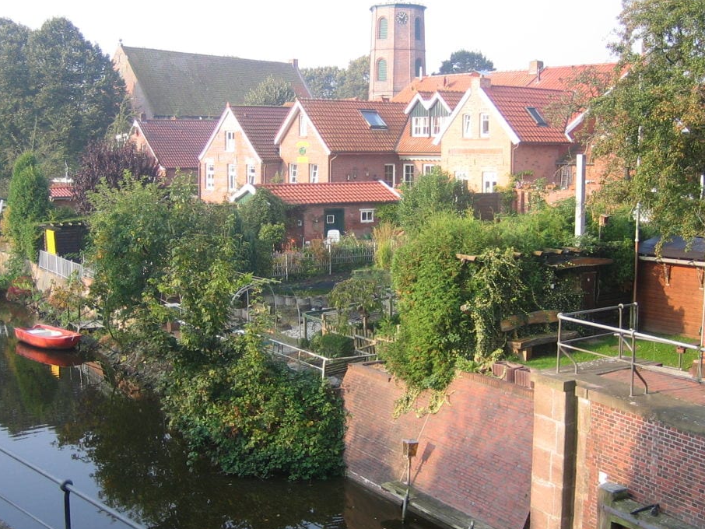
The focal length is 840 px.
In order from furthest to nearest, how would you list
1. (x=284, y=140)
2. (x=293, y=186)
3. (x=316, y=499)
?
(x=284, y=140) → (x=293, y=186) → (x=316, y=499)

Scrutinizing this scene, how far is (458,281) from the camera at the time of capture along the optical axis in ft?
54.7

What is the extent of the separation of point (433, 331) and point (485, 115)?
24.6 meters

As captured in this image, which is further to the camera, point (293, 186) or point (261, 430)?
point (293, 186)

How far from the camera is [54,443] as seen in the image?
1992cm

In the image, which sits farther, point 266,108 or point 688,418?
point 266,108

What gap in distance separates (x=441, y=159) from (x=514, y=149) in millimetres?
5395

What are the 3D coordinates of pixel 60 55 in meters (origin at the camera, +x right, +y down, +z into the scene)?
(-22.75, -16.27, 65.56)

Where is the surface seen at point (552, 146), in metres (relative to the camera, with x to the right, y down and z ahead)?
(9.00, -5.31, 38.32)

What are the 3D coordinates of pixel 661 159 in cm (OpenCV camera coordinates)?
(542, -183, 1491)

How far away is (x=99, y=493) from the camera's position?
17.0m

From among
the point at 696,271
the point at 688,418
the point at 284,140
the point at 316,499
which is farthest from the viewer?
the point at 284,140

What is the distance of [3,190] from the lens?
57488 mm

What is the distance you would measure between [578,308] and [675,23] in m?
7.46

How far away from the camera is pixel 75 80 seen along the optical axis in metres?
66.6

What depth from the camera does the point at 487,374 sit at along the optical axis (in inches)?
641

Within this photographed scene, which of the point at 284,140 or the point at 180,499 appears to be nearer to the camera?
the point at 180,499

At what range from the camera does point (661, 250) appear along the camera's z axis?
64.5 feet

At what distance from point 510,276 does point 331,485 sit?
5.55 m

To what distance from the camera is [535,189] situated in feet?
110

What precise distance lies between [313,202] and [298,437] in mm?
20858

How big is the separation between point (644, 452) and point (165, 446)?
11511mm

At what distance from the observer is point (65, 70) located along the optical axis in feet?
215
